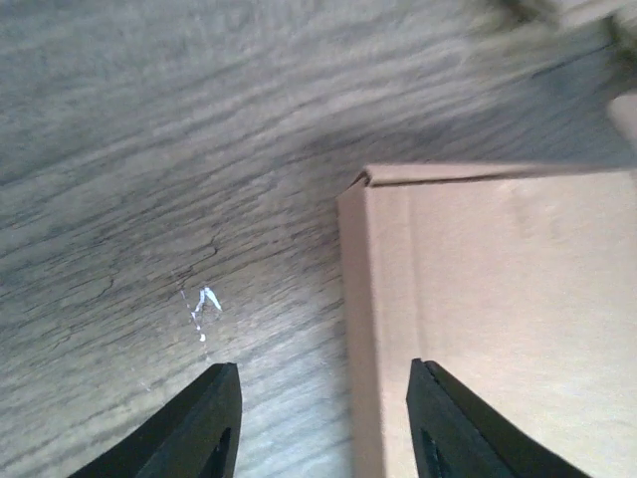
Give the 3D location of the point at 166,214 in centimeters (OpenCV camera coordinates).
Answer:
(-6.7, -1.2, 16.8)

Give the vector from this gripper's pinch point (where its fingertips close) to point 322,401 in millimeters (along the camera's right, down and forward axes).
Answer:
(0, 37, 80)

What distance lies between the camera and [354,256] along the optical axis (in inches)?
5.94

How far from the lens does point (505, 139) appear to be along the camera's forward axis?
0.19 metres

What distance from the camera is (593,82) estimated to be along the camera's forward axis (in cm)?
19.9

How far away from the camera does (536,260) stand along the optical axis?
0.445 ft

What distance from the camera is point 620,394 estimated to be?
13.7cm

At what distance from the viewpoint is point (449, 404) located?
6.8 centimetres

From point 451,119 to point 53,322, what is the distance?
0.654 feet

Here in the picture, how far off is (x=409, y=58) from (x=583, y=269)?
120 mm

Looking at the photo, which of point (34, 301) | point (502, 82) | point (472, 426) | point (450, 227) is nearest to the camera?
point (472, 426)

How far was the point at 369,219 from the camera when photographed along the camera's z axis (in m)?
0.13

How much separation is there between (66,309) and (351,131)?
0.14 meters

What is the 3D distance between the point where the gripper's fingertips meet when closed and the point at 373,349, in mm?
39

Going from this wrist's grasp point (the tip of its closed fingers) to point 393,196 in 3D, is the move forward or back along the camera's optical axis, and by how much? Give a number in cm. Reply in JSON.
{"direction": "forward", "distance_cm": 3.3}

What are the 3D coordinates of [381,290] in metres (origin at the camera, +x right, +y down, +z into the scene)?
(0.019, 0.015, 0.126)

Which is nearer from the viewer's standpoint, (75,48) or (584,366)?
(584,366)

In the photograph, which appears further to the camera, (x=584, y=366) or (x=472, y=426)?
(x=584, y=366)

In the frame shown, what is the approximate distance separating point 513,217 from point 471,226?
1.6cm

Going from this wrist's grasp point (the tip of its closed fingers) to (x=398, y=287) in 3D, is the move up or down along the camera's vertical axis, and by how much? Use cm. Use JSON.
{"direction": "up", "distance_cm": 2.0}

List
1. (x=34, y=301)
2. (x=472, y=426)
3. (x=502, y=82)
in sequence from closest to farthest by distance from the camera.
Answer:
(x=472, y=426) < (x=34, y=301) < (x=502, y=82)

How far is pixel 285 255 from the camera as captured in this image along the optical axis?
0.17m

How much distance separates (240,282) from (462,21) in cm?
16.5

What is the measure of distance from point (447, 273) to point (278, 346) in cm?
8.3

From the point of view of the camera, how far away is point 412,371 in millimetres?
89

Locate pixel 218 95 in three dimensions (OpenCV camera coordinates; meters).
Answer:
(-0.046, -0.065, 0.173)

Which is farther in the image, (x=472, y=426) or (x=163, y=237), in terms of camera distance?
(x=163, y=237)
